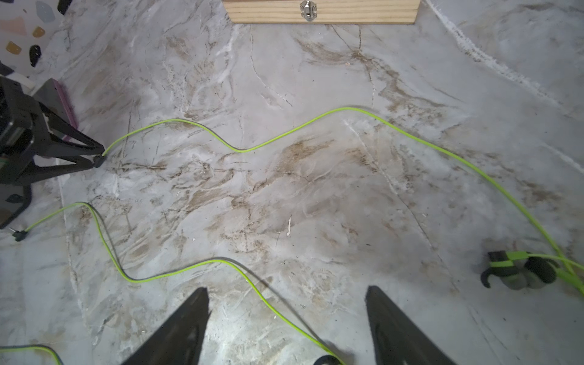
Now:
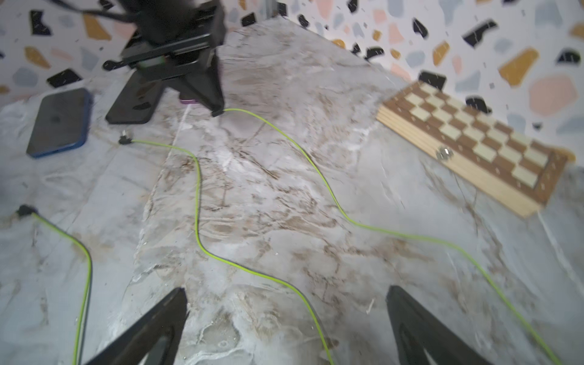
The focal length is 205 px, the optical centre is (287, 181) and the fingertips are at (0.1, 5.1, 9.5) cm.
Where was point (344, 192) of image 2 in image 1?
[231, 133]
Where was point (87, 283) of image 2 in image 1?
out of view
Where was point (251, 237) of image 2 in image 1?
[166, 241]
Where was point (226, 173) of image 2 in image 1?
[120, 198]
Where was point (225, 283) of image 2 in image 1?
[163, 295]
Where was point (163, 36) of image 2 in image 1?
out of view
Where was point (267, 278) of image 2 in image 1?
[194, 267]
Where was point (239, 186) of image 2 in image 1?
[136, 201]
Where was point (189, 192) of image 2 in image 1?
[99, 239]
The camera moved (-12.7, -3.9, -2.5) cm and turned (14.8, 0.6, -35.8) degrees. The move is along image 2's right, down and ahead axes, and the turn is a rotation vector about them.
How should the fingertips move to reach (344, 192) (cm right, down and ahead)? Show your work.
Match in image 1: (231, 133)
Lens distortion: small
Without the rotation = (231, 133) rotated by (-14.8, -0.6, 35.8) degrees = (253, 160)
Parallax in x = 253 - 344 = -91 px
Pixels from centre = 253 - 287 = -34 px
Depth = (focal length * move right - pixels from centre * move ahead) / parallax = (205 * (-12.7) - (-34) * (-2.5)) / (-91) = (-2603.5 - 85) / (-91) = -2688.5 / (-91) = 29.5 cm
Right of the camera = (x - centre x) * depth / focal length = (344 - 287) * 29.5 / 205 = 8.2 cm
Down from the camera = (y - centre y) * depth / focal length = (192 - 181) * 29.5 / 205 = 1.6 cm
From the fingertips = (right, down, depth) - fingertips = (8.2, 1.6, 29.5) - (0.1, 5.1, 9.5) = (8.1, -3.5, 20.0) cm
Between the fingers? no
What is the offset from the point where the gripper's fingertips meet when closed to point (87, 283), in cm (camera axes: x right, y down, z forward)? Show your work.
Match in image 1: out of view, so can't triangulate
Depth ~ 21.4 cm
Right of the camera ~ -20.9 cm
Down from the camera ~ 10.0 cm
From the fingertips = (right, down, depth) - fingertips = (-20.9, 10.0, 21.4) - (0.1, 5.1, 9.5) = (-21.0, 4.9, 11.9) cm
Between the fingers? no
